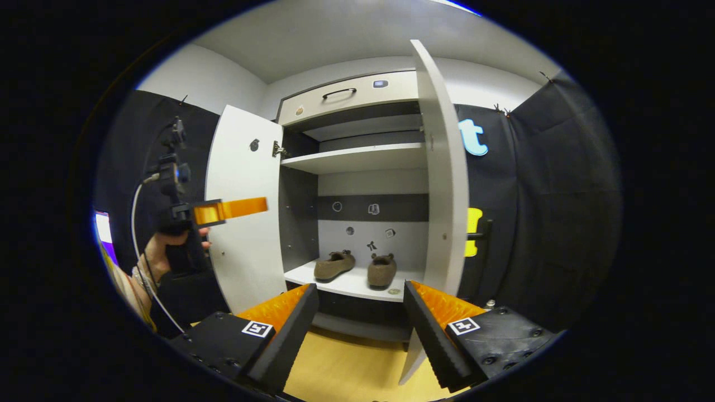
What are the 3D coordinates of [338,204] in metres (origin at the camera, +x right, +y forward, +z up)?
(-0.088, 0.779, 0.004)

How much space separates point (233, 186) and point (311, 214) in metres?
0.405

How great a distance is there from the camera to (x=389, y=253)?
2.297ft

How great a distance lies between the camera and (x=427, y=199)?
65.3cm

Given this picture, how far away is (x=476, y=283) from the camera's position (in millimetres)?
728

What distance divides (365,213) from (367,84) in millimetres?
557

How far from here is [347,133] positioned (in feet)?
2.360

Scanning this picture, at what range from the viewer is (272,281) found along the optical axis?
0.499 meters

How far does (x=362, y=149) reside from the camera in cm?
48.0

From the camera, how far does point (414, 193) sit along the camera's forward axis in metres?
0.671

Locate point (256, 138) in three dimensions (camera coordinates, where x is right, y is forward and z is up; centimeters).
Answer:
(-31.7, 45.5, 23.8)

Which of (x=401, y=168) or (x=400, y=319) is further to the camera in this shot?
(x=401, y=168)

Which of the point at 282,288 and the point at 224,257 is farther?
the point at 282,288

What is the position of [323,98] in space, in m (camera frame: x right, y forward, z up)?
(-0.121, 0.502, 0.416)

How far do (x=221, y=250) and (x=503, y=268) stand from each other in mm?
1251

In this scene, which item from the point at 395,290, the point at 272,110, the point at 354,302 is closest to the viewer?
the point at 395,290

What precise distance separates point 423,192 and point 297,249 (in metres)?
0.551

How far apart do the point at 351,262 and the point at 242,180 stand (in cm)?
50.6

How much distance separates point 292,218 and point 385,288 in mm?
428

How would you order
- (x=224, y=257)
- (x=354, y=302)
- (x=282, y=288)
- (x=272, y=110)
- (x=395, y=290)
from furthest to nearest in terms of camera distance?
(x=272, y=110)
(x=354, y=302)
(x=282, y=288)
(x=395, y=290)
(x=224, y=257)

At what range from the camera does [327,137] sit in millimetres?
757

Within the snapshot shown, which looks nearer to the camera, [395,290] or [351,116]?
[395,290]

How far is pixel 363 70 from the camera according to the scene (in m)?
1.234
